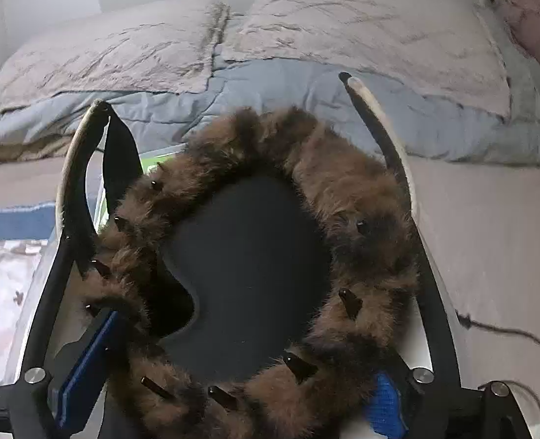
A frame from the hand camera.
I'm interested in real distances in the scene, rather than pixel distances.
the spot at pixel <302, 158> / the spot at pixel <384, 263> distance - 6 cm
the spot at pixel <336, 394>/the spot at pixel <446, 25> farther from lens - the spot at pixel <446, 25>
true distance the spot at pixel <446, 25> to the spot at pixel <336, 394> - 76 cm
